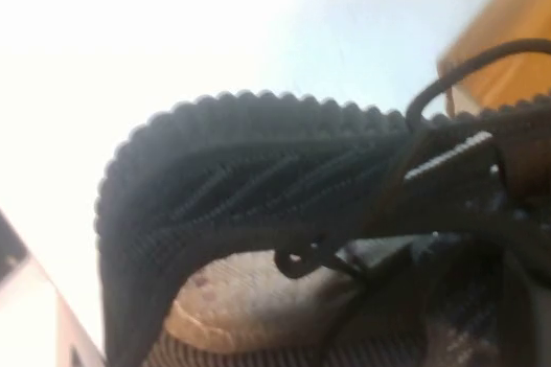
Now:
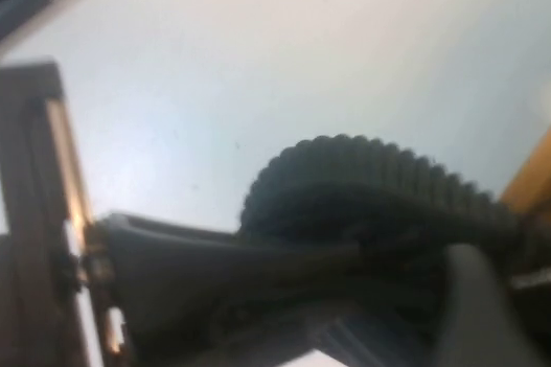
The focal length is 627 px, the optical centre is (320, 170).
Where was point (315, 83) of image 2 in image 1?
out of view
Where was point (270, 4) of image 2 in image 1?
out of view
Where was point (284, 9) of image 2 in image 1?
out of view
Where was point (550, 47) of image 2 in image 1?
out of view
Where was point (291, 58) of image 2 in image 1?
out of view
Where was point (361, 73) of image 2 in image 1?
out of view
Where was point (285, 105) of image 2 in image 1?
out of view
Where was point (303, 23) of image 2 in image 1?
out of view
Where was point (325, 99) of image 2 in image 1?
out of view
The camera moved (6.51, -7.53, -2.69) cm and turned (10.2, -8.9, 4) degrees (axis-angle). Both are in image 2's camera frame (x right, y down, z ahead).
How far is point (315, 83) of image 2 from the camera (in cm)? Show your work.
Match in image 1: out of view, so can't triangulate
Depth ≈ 52.3 cm
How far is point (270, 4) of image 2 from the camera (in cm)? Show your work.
Match in image 1: out of view, so can't triangulate
Depth ≈ 56.6 cm
